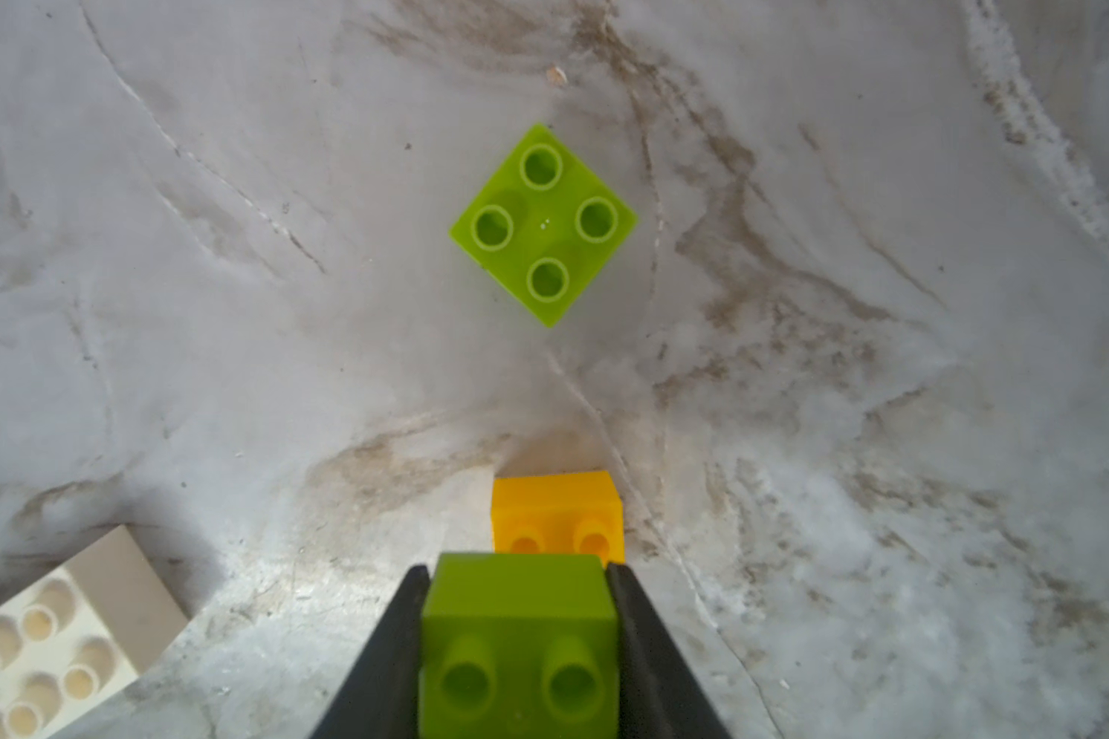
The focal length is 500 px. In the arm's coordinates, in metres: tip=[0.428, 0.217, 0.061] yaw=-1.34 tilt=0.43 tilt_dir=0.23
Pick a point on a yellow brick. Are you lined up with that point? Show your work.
Yellow brick: pixel (553, 512)
Going straight down, the gripper lands at: (523, 593)
Error right in the picture ≈ 0.007 m
Error up in the picture ≈ 0.004 m
Picture right, in the arm's axes = (cos(yaw), sin(yaw)) = (cos(-1.34), sin(-1.34)) = (0.229, -0.973)
Picture up, in the arm's axes = (-sin(yaw), cos(yaw)) = (0.973, 0.229)
Move = error right · picture right + error up · picture up = 0.007 · (0.229, -0.973) + 0.004 · (0.973, 0.229) = (0.005, -0.006) m
New position = tip + move = (0.428, 0.217) + (0.005, -0.006) = (0.433, 0.211) m
Length of the move = √(0.005² + (-0.006)²) = 0.008 m
Lined up (within 0.02 m)? 0.008 < 0.02, so yes
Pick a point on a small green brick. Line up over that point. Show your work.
Small green brick: pixel (542, 225)
Going straight down, the gripper lands at: (523, 593)
Error right in the picture ≈ 0.004 m
Error up in the picture ≈ 0.067 m
Picture right, in the arm's axes = (cos(yaw), sin(yaw)) = (cos(-1.34), sin(-1.34)) = (0.229, -0.973)
Picture up, in the arm's axes = (-sin(yaw), cos(yaw)) = (0.973, 0.229)
Move = error right · picture right + error up · picture up = 0.004 · (0.229, -0.973) + 0.067 · (0.973, 0.229) = (0.066, 0.011) m
New position = tip + move = (0.428, 0.217) + (0.066, 0.011) = (0.494, 0.228) m
Length of the move = √(0.066² + 0.011²) = 0.067 m
Lined up already (within 0.02 m)? 0.067 ≥ 0.02, so no
